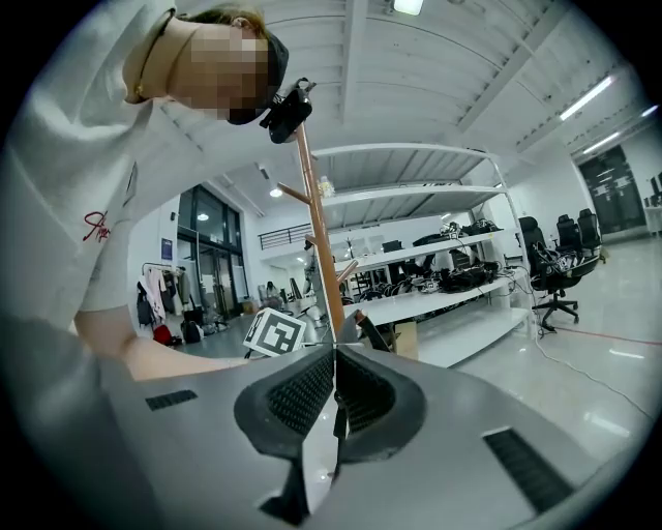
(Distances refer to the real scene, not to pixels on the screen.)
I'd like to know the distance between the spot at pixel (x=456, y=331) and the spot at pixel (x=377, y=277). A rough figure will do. 9 feet
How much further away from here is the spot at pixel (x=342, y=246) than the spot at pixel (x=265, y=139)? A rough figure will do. 14 feet
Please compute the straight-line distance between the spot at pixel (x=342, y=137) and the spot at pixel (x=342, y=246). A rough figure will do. 14 feet
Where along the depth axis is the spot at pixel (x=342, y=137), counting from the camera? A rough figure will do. 6 feet
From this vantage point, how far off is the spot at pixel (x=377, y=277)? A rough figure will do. 13 feet
